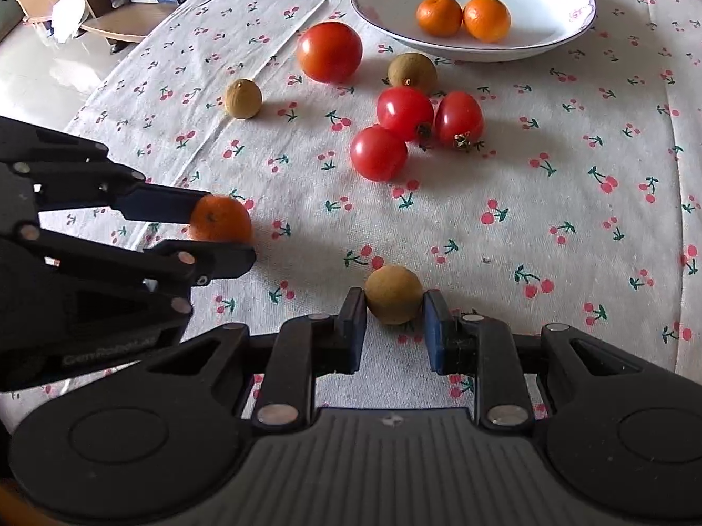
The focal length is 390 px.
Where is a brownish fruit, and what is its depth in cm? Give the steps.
Pixel: (393, 289)
Edges: (393, 265), (393, 324)
Apparent span = 324 - 265 = 59 px
Physical span ≈ 2.2 cm
Distance from the camera = focal length * physical span / apparent span = 390 * 2.2 / 59 = 14.5 cm
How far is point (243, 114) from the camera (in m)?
0.235
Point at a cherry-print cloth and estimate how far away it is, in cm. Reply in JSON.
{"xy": [621, 199], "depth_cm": 18.7}
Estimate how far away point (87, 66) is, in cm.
96.2
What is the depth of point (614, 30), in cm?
26.5
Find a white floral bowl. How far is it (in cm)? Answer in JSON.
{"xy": [551, 5], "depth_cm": 26.8}
